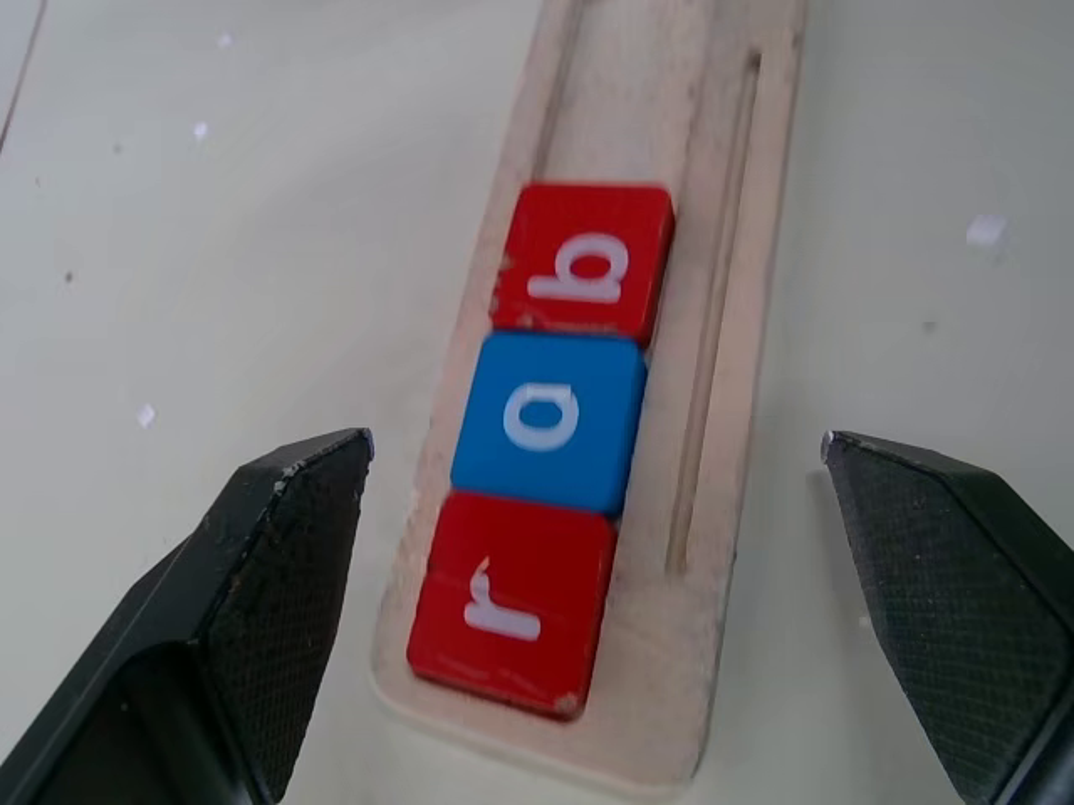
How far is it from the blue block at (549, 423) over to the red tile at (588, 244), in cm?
Estimated: 3.5cm.

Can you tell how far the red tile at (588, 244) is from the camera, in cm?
Maybe 12.4cm.

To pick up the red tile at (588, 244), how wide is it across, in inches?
I'd put it at 1.2in.

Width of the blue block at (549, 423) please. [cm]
Best guess: 3.1cm.

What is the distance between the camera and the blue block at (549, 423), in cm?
Around 11.5cm.

